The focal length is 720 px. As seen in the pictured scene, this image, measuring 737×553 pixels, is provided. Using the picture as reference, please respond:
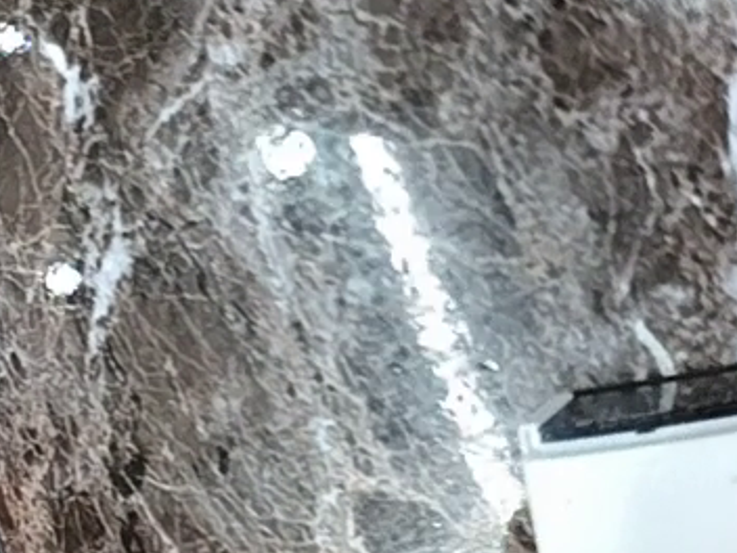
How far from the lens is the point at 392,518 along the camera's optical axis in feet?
0.37

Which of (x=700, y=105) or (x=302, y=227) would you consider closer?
(x=700, y=105)

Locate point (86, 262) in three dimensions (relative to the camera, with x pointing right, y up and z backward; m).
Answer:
(-0.061, 0.003, -0.148)

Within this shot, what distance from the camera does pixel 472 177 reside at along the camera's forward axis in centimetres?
10.5

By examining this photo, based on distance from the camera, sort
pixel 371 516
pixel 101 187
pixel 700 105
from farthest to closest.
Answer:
pixel 101 187 > pixel 371 516 > pixel 700 105

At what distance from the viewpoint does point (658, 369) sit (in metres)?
0.09

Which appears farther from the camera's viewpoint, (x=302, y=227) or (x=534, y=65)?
(x=302, y=227)

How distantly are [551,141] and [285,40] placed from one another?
0.168ft

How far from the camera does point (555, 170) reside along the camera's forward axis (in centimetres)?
9.8

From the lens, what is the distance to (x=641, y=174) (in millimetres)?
92

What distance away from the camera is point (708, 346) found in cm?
8.9

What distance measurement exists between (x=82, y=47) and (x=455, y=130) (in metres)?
0.09

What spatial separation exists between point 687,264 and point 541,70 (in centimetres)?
3.5

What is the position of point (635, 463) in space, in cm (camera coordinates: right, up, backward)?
(2.7, -2.0, -7.0)

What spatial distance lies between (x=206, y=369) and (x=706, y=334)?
0.09 m

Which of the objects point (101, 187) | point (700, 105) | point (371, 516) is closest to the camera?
point (700, 105)

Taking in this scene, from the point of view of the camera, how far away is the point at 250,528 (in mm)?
129

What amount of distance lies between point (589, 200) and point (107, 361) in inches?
4.08

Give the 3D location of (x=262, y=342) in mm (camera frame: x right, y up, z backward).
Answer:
(-19, -11, -125)

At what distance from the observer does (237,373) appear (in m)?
0.13

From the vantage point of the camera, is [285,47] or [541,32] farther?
[285,47]

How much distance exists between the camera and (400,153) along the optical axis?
0.11 metres
